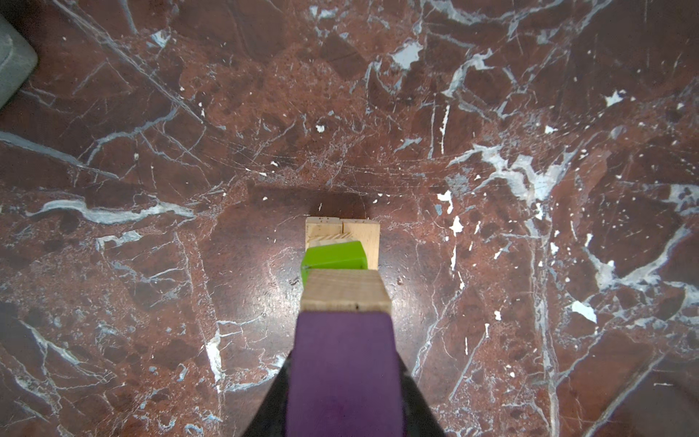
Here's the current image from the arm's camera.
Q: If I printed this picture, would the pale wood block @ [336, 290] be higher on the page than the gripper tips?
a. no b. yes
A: b.
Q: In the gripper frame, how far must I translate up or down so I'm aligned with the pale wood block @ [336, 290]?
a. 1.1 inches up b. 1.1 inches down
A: a.
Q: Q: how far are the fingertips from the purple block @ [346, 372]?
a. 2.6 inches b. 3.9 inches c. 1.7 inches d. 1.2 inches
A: d.
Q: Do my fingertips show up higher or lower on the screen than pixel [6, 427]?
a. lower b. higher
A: b.
